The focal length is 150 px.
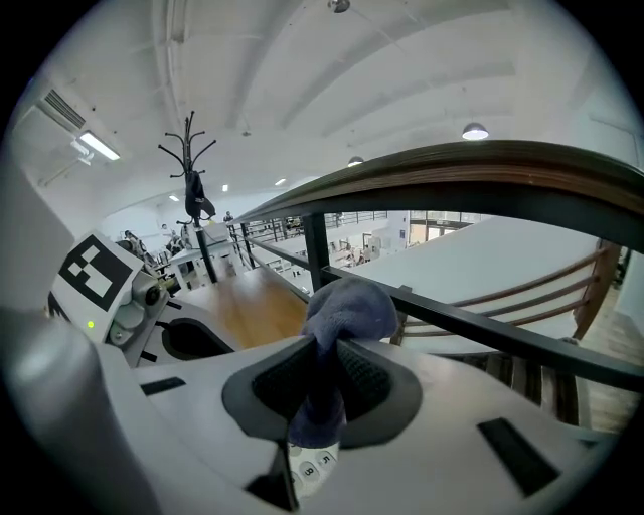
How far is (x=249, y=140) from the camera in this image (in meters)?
3.583

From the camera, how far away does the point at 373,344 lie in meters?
0.087

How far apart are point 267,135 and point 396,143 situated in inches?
181.27

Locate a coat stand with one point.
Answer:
[187, 151]

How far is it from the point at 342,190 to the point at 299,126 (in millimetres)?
5523

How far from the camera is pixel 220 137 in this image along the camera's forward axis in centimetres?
312.9

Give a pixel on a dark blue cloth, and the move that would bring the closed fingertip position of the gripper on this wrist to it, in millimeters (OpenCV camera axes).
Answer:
(342, 307), offset (21, -19, 0)

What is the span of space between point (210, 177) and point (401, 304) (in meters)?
5.621

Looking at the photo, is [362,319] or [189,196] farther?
[189,196]

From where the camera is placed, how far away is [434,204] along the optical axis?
5.87 inches

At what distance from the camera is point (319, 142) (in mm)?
4625

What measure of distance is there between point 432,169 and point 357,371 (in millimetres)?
199

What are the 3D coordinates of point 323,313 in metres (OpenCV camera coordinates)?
(0.000, 0.038, 0.106)

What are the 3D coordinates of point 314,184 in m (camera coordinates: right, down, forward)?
(-0.018, -0.155, 0.292)

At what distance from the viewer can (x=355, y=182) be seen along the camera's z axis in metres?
0.214

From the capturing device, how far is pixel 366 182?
0.201 m

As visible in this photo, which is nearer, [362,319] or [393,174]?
[362,319]

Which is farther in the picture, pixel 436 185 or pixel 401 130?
pixel 401 130

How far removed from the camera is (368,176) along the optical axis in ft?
0.633
